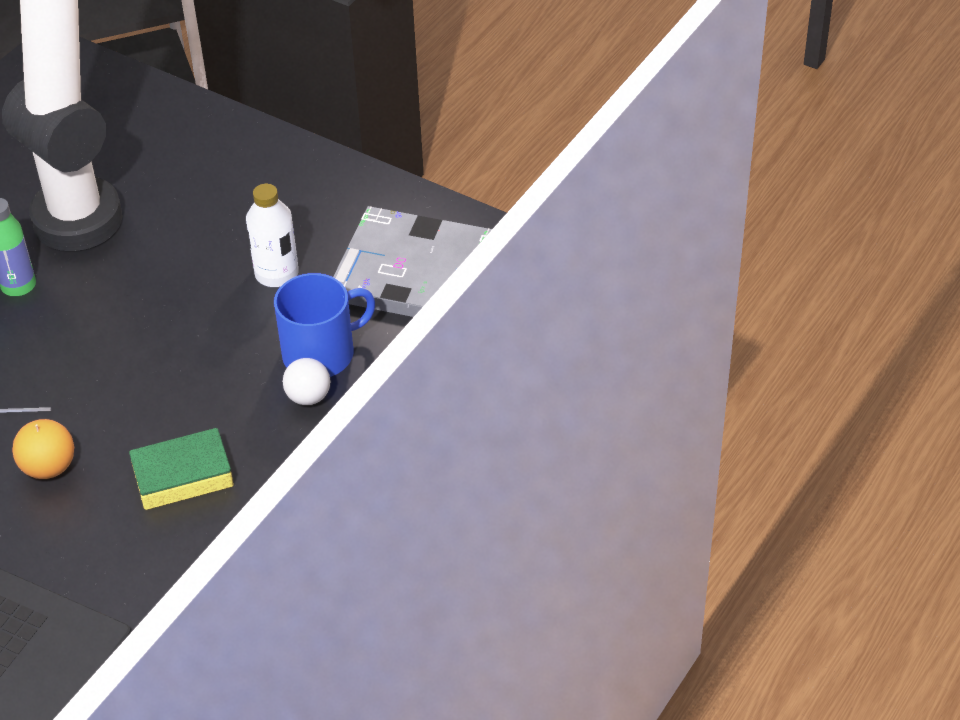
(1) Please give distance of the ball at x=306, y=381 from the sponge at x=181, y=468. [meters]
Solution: About 0.18 m.
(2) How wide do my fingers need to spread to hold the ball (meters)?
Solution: Around 0.05 m, I'd say.
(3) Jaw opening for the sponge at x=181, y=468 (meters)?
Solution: Just about 0.07 m.
